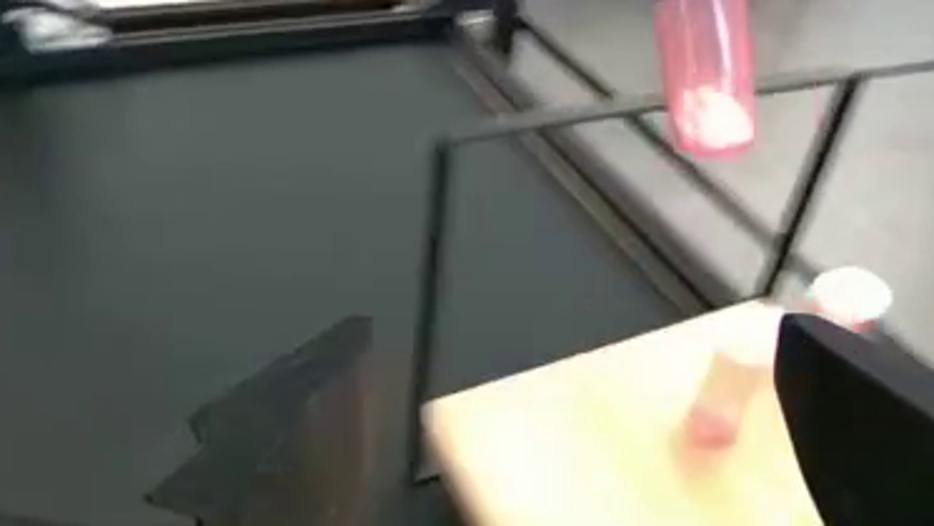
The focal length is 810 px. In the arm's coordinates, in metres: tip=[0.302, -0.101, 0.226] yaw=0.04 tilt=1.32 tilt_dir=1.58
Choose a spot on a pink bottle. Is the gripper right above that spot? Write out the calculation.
Pink bottle: at (709, 48)
Going straight down, the gripper lands: below the picture
Gap right in the picture ≈ 0.041 m
Gap up in the picture ≈ 0.102 m
Picture right, in the arm's axes = (cos(yaw), sin(yaw)) = (cos(0.04), sin(0.04)) = (0.999, 0.040)
Picture up, in the arm's axes = (-sin(yaw), cos(yaw)) = (-0.040, 0.999)
Move = gap right · picture right + gap up · picture up = 0.041 · (0.999, 0.040) + 0.102 · (-0.040, 0.999) = (0.037, 0.104) m
Target = tip + move = (0.302, -0.101) + (0.037, 0.104) = (0.339, 0.003) m
Distance to move = √(0.037² + 0.104²) = 0.110 m
Lined up (within 0.02 m)? 0.110 ≥ 0.02, so no
